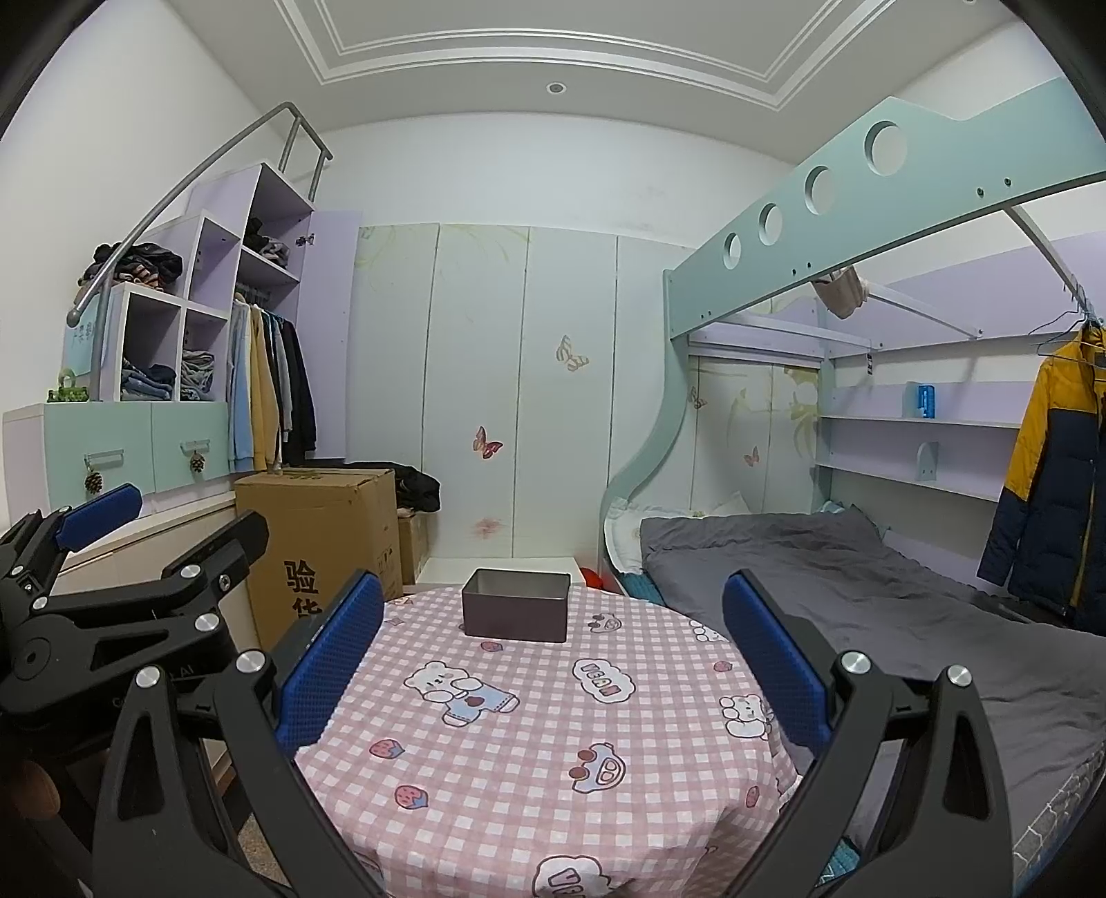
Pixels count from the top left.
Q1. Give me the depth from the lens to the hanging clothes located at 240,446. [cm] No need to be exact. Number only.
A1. 110

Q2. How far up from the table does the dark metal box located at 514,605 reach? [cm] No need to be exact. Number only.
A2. 6

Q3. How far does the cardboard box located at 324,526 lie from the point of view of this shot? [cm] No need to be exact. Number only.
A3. 101

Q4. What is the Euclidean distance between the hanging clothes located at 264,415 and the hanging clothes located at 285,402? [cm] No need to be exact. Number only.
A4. 17

